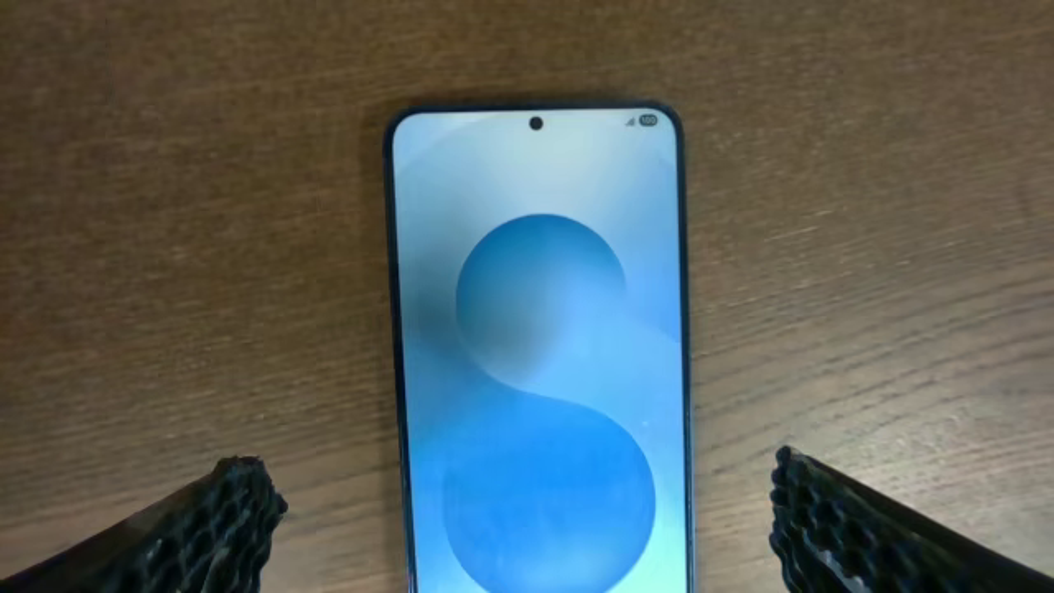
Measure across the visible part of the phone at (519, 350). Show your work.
Real span ≈ 7.4 cm
Edge pixels: (396, 354), (687, 346)
Span in the image = sqrt((687 - 396)^2 + (354 - 346)^2) = 291 px
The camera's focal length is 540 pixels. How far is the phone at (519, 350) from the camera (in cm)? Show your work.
Distance = focal length * real span / span in the image = 540 * 7.4 / 291 = 13.7 cm
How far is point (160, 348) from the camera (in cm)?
13.4
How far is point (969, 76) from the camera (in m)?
0.151
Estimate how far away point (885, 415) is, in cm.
15.4
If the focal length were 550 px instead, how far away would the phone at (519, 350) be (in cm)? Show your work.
Distance = focal length * real span / span in the image = 550 * 7.4 / 291 = 14.0 cm
